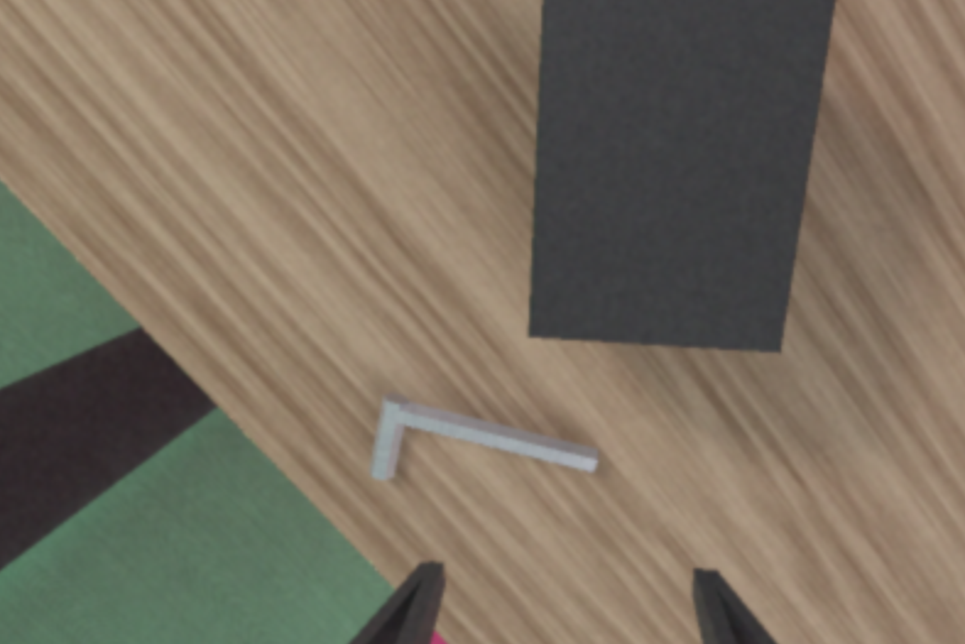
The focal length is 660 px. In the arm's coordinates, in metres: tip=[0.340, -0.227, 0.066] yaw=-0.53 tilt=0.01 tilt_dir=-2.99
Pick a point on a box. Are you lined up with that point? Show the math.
Box: pixel (674, 133)
Going straight down, the gripper lands at: (576, 347)
Gap right in the image ≈ 0.020 m
Gap up in the image ≈ 0.073 m
Image right, in the arm's axes = (cos(yaw), sin(yaw)) = (cos(-0.53), sin(-0.53)) = (0.863, -0.506)
Image up, in the arm's axes = (-sin(yaw), cos(yaw)) = (0.506, 0.863)
Move = gap right × image right + gap up × image up = 0.020 × (0.863, -0.506) + 0.073 × (0.506, 0.863) = (0.054, 0.053) m
Target = tip + move = (0.340, -0.227) + (0.054, 0.053) = (0.394, -0.174) m
Length of the move = √(0.054² + 0.053²) = 0.076 m
Lined up (within 0.02 m)? 0.076 ≥ 0.02, so no
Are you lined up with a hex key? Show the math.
Hex key: pixel (464, 429)
Going straight down, the gripper lands at: (576, 347)
Gap right in the image ≈ -0.040 m
Gap up in the image ≈ -0.029 m
Image right, in the arm's axes = (cos(yaw), sin(yaw)) = (cos(-0.53), sin(-0.53)) = (0.863, -0.506)
Image up, in the arm's axes = (-sin(yaw), cos(yaw)) = (0.506, 0.863)
Move = gap right × image right + gap up × image up = -0.040 × (0.863, -0.506) + (-0.029) × (0.506, 0.863) = (-0.049, -0.005) m
Target = tip + move = (0.340, -0.227) + (-0.049, -0.005) = (0.291, -0.232) m
Length of the move = √((-0.049)² + (-0.005)²) = 0.049 m
Lined up (within 0.02 m)? 0.049 ≥ 0.02, so no
